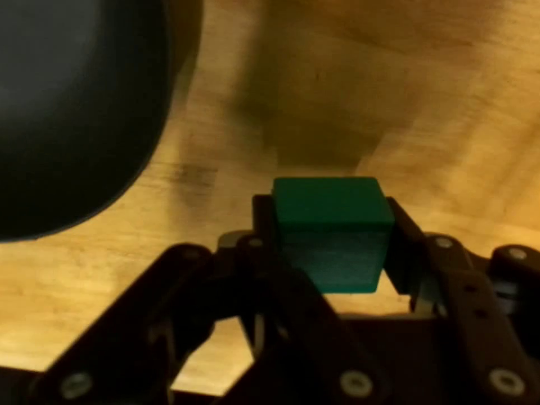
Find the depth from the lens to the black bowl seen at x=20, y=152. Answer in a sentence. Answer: The distance between the lens and the black bowl seen at x=20, y=152 is 187 mm.
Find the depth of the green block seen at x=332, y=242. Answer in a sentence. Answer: The distance between the lens and the green block seen at x=332, y=242 is 146 mm.
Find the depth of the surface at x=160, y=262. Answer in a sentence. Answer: The distance between the lens and the surface at x=160, y=262 is 113 mm.
